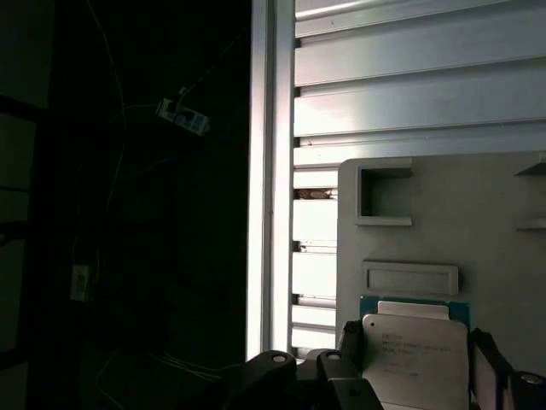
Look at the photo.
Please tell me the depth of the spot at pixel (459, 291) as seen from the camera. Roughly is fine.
Around 21 centimeters.
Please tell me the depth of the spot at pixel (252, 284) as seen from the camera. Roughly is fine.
Around 25 centimeters.
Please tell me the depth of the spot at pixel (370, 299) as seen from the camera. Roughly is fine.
Around 16 centimeters.
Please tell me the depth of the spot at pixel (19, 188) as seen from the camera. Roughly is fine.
Around 126 centimeters.
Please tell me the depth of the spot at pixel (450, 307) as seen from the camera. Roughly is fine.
Around 15 centimeters.
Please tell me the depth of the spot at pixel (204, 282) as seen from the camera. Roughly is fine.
Around 115 centimeters.
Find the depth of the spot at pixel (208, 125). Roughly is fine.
Around 117 centimeters.
